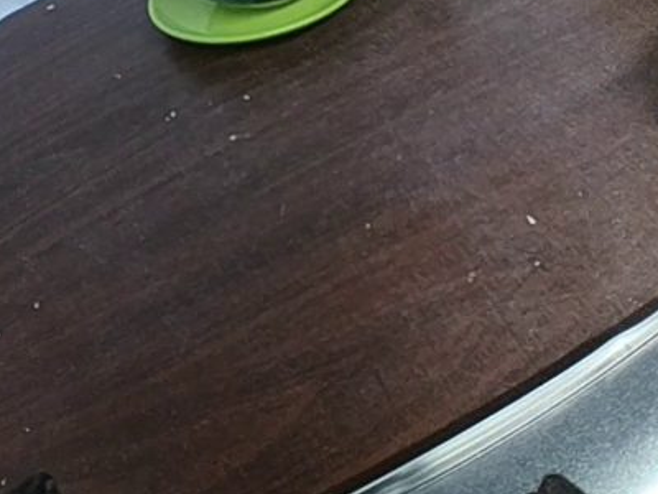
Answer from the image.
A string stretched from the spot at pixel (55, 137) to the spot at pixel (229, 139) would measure 0.118 meters.
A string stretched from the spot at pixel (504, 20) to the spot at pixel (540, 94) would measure 0.067 meters.
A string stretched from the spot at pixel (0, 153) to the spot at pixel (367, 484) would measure 0.291 meters.
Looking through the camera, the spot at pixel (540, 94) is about 0.267 meters away.
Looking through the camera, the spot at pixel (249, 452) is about 0.192 meters away.
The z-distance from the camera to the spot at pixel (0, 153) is 0.305 meters.
